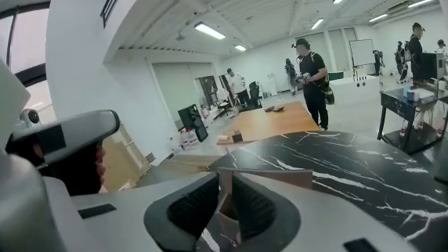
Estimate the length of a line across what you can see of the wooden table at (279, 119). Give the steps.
Physical size ≈ 103.6 cm
Opposite edges: (227, 128), (309, 115)
Size in the image = sqrt((309 - 227)^2 + (128 - 115)^2) = 83 px
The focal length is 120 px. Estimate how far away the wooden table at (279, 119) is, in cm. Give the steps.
Distance = focal length * physical size / size in the image = 120 * 103.6 / 83 = 149.8 cm
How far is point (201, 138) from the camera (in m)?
3.414
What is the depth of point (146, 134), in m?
2.577
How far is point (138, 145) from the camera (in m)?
2.328
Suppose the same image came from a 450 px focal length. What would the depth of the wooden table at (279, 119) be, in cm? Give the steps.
Distance = focal length * physical size / size in the image = 450 * 103.6 / 83 = 561.7 cm
